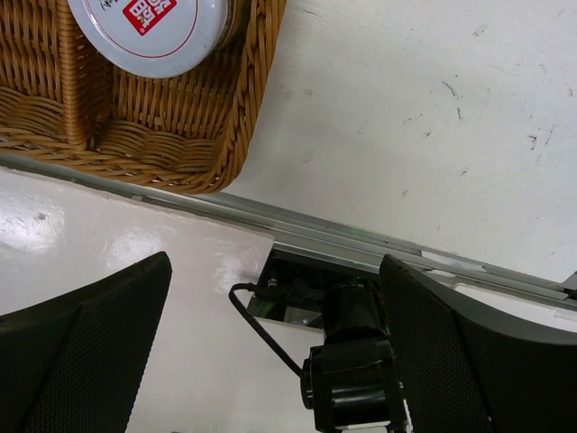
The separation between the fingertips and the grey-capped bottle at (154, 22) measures 10.8 cm.
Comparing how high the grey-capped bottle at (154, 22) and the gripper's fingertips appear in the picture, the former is higher.
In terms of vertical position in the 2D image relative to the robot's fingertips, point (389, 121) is further up.
